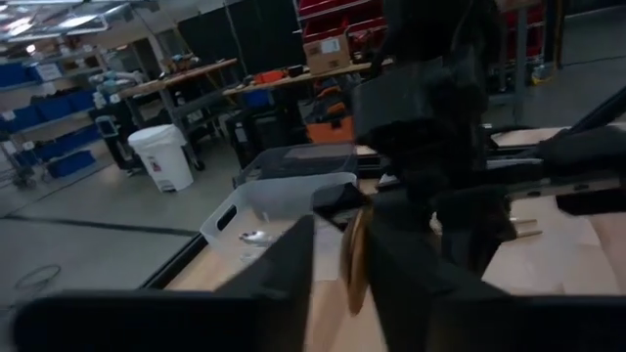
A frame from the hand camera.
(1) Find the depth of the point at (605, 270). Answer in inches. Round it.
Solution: 12 inches
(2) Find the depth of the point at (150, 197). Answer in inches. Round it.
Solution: 121 inches
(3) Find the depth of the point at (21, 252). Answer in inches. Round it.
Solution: 104 inches
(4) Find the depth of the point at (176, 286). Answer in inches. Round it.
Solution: 17 inches
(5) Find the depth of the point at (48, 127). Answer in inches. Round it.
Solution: 175 inches
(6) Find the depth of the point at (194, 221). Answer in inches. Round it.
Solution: 94 inches
